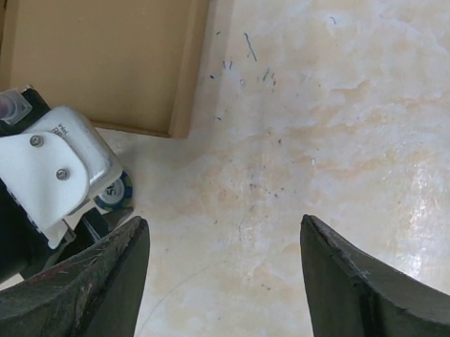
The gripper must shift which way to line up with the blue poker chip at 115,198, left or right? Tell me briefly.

I'd say left.

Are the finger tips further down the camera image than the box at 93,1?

Yes.

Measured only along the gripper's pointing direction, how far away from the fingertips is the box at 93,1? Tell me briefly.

The box at 93,1 is 26.1 cm ahead.

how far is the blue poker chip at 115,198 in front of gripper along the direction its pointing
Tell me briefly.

13.2 cm.

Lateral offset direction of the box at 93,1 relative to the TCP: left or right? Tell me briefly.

Left, no doubt.

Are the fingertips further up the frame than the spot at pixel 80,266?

Yes.

